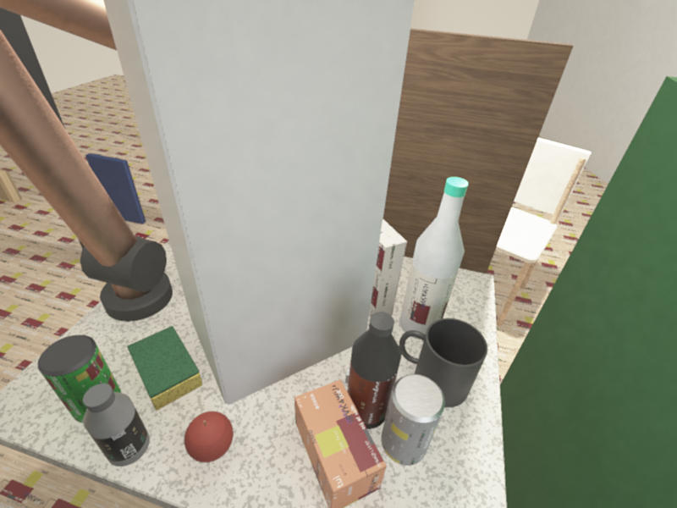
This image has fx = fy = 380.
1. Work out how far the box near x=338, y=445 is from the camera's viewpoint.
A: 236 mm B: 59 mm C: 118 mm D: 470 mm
D
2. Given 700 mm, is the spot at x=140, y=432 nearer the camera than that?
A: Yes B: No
A
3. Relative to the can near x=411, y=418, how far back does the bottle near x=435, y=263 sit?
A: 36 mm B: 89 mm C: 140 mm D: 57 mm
C
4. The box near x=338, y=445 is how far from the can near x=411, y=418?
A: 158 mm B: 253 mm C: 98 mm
C
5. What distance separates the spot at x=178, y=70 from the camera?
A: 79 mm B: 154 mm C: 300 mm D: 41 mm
C
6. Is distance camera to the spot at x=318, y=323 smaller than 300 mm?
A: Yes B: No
B
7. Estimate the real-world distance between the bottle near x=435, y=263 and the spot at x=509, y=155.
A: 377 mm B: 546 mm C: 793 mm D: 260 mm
A
